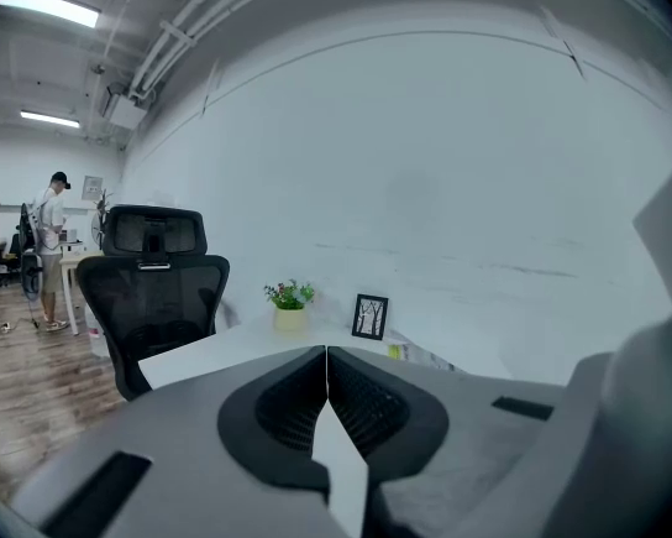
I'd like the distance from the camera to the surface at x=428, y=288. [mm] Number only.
612
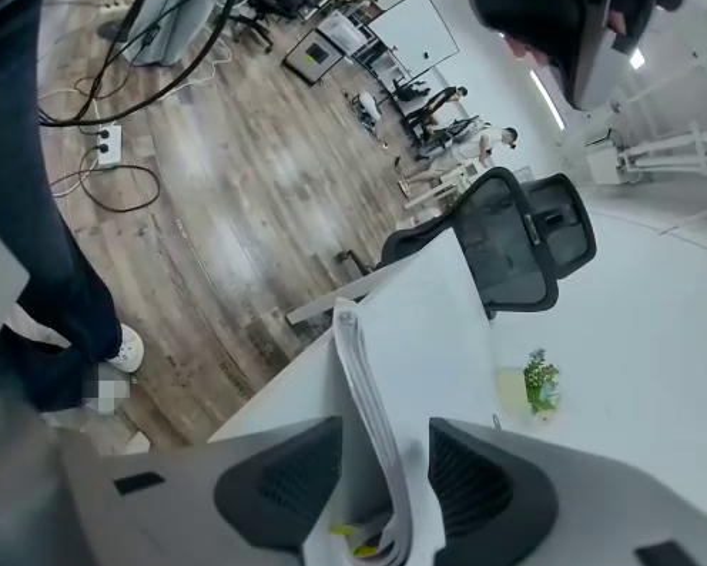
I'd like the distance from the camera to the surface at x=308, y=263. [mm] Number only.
1220
